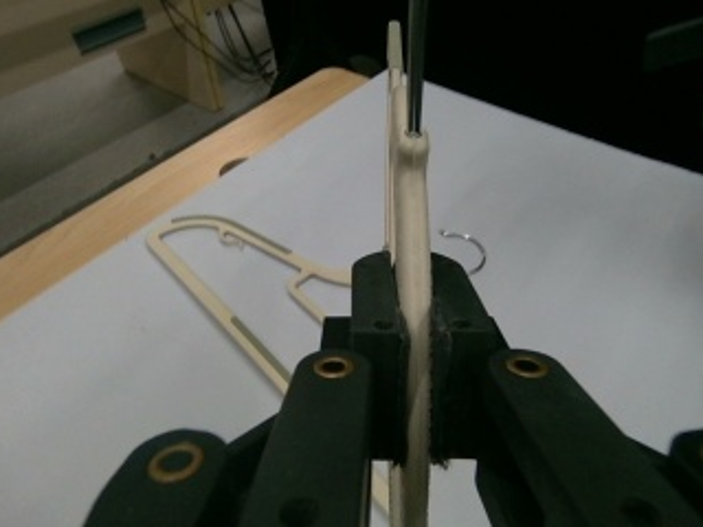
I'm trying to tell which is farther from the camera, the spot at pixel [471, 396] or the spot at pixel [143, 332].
spot at pixel [143, 332]
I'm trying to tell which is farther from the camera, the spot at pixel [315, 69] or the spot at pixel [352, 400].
spot at pixel [315, 69]
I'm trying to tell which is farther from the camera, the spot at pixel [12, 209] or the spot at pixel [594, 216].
spot at pixel [12, 209]
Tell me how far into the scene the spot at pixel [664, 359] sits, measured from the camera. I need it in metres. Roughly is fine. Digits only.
0.33
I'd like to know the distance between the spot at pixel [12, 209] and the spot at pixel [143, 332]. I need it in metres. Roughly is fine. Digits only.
1.32
